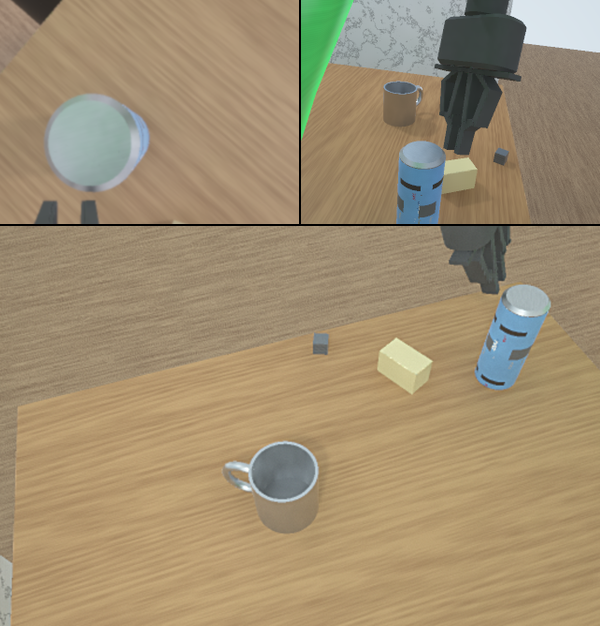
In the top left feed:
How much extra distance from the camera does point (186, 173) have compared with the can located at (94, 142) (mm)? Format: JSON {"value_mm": 130}
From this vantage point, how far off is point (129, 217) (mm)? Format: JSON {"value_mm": 288}
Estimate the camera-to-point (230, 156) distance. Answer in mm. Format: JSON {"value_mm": 288}
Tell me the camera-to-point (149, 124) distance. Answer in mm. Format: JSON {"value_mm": 293}
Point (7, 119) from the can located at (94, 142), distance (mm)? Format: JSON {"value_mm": 181}
